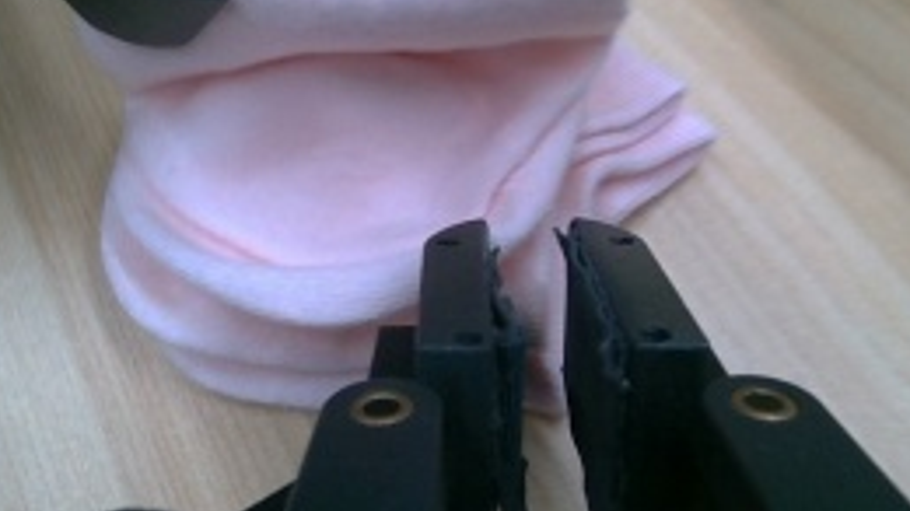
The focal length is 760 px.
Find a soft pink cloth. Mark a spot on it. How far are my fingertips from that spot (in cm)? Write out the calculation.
Where the fingertips would meet: pixel (524, 289), depth ≈ 11.2 cm
Soft pink cloth: pixel (407, 96), depth ≈ 10.1 cm
Forward = object depth - fingertip depth = 10.1 - 11.2 = -1.1 cm
Right of the fingertips ≈ -1.6 cm
Down from the fingertips ≈ -2.6 cm
Straight-line distance = sqrt(forward^2 + right^2 + down^2) = sqrt((-1.1)^2 + (-1.6)^2 + (-2.6)^2) = 3.2 cm
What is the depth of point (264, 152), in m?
0.100
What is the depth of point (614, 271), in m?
0.080
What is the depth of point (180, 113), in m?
0.109
